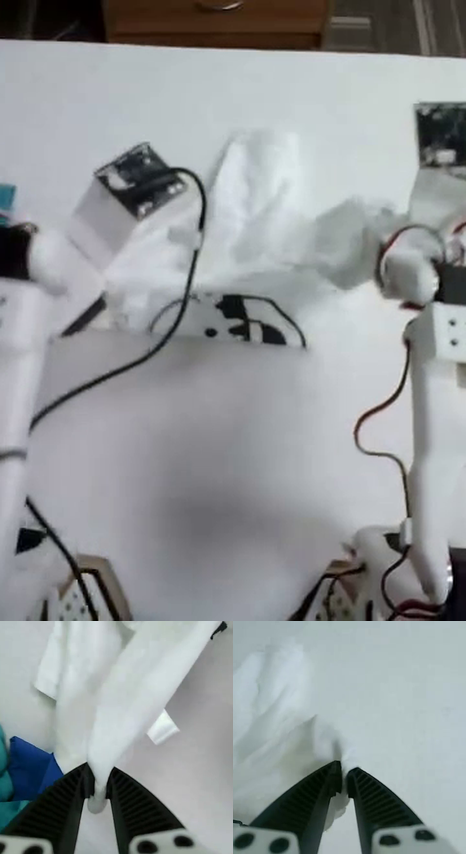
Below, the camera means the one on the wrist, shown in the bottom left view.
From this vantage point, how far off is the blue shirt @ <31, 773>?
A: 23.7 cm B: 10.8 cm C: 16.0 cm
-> A
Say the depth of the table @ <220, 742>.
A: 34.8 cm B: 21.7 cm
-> B
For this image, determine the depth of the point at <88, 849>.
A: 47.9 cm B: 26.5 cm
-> B
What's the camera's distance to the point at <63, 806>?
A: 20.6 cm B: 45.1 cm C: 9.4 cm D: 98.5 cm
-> C
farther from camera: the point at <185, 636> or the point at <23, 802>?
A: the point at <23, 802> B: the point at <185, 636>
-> A
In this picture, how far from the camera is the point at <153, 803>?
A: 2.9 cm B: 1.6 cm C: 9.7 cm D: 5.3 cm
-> C
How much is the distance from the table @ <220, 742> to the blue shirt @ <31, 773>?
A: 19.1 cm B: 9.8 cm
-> A
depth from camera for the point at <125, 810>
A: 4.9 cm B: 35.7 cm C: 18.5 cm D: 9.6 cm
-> D
